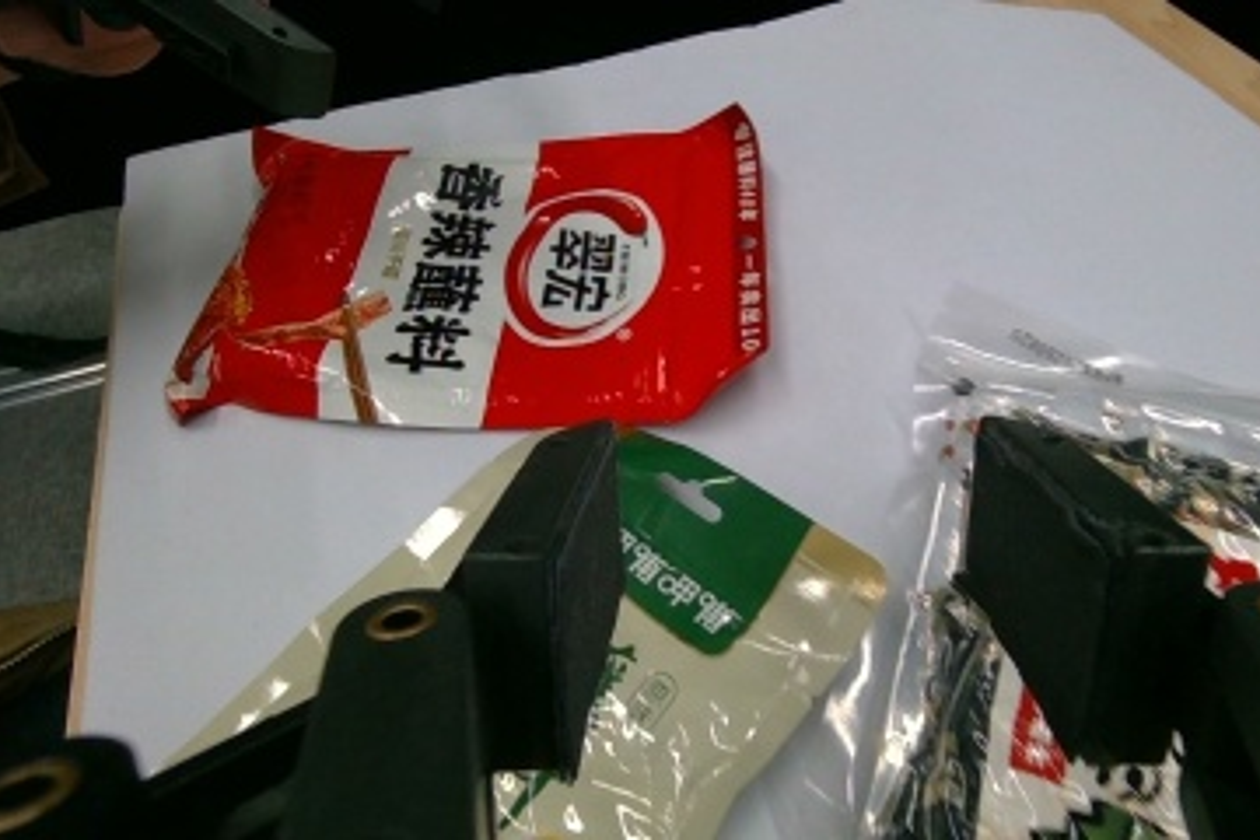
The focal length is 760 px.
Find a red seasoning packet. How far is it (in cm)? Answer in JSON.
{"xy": [512, 288], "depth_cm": 29.9}
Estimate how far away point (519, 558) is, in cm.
6.8
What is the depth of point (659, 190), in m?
0.322
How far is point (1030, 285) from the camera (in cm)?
30.2
